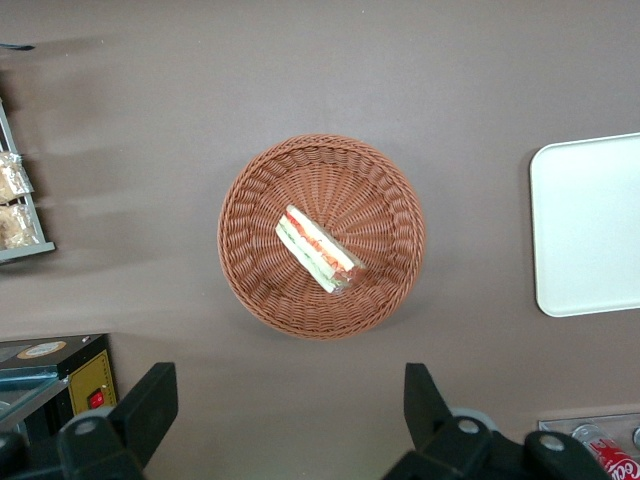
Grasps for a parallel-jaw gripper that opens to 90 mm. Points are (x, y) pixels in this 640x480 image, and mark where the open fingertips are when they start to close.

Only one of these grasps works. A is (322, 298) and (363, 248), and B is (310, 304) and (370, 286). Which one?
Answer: A

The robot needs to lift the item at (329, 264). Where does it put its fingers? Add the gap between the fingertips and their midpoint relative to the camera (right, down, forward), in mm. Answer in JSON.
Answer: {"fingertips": [[302, 271], [334, 235]], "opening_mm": 66, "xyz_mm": [-6, 11, 518]}

